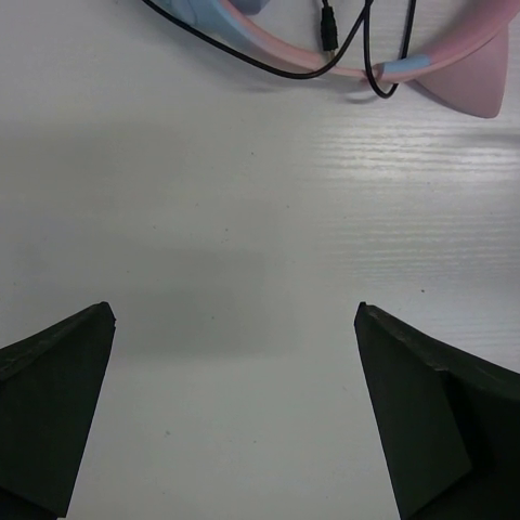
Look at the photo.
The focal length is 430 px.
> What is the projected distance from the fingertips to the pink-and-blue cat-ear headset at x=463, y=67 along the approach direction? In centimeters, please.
Around 12.4 centimeters forward.
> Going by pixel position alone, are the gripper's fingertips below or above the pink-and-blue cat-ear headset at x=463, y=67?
In the shot, the gripper's fingertips are below the pink-and-blue cat-ear headset at x=463, y=67.
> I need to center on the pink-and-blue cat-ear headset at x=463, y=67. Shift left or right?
For the pink-and-blue cat-ear headset at x=463, y=67, it's right.
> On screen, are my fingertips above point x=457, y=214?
No.
